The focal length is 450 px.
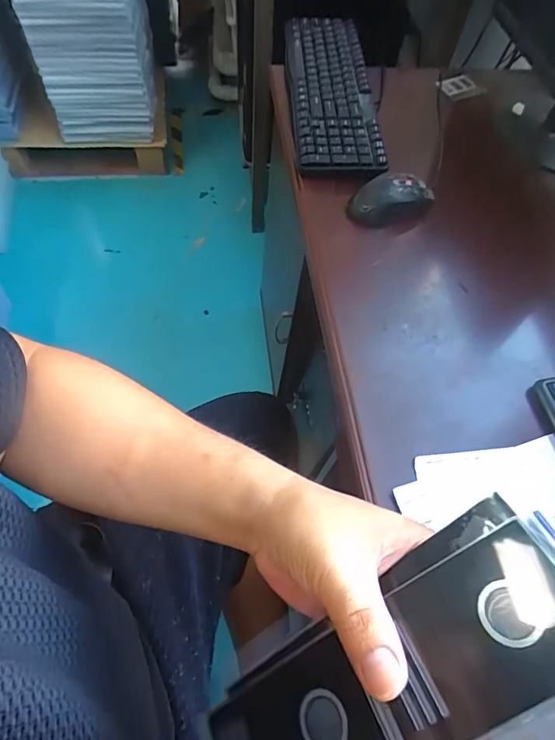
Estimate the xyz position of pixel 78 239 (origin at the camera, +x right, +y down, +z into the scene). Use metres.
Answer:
(-0.687, -0.450, 1.543)

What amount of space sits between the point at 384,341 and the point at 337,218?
0.195 m

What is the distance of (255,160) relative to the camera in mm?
1258

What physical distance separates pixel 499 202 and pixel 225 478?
541mm

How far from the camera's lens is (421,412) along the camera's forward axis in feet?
1.510

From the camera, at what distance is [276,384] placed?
0.973 m

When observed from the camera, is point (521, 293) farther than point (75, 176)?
No

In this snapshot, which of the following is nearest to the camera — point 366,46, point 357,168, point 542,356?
point 542,356

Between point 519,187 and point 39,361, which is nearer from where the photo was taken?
point 39,361

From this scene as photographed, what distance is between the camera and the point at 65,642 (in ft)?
0.868

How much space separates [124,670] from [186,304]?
1462mm

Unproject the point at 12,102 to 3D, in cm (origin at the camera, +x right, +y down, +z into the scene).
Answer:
(-74.0, -74.4, 124.3)

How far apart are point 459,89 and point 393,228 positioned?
372 millimetres

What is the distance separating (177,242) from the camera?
1557 millimetres

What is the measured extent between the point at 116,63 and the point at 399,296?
1.138 metres

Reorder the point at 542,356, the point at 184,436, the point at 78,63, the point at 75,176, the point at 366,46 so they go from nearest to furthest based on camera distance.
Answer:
the point at 184,436 < the point at 542,356 < the point at 366,46 < the point at 78,63 < the point at 75,176

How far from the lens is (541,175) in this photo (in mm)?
620

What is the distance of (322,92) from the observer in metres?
0.658

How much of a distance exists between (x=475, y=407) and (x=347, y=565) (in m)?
0.313

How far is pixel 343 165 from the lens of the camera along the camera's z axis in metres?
0.592

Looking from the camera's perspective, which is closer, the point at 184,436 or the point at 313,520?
the point at 313,520

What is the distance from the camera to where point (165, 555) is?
0.440 m

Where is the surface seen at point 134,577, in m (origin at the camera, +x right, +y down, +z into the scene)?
(-0.130, 0.188, 0.404)
